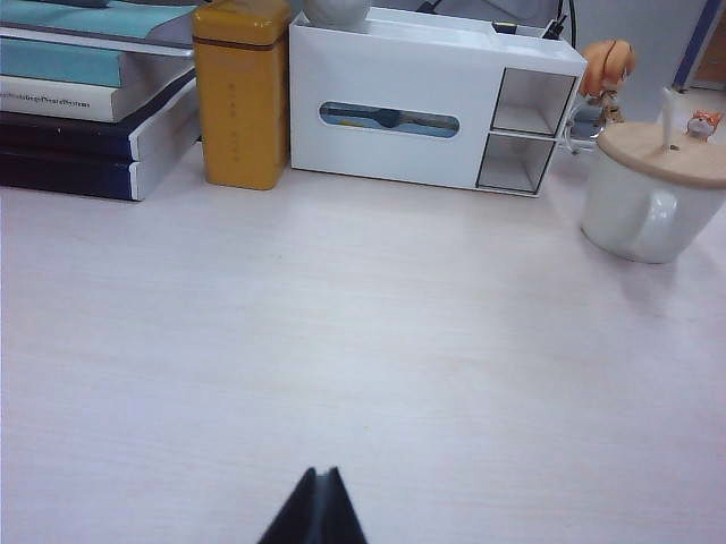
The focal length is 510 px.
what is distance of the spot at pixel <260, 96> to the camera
39.3 cm.
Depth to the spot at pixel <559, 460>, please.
24.9 cm.
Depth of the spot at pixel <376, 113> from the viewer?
43.9 cm.
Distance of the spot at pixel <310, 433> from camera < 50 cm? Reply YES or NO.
YES.
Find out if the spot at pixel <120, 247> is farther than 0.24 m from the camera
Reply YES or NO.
YES.
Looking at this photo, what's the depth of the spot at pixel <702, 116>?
38.2 cm.
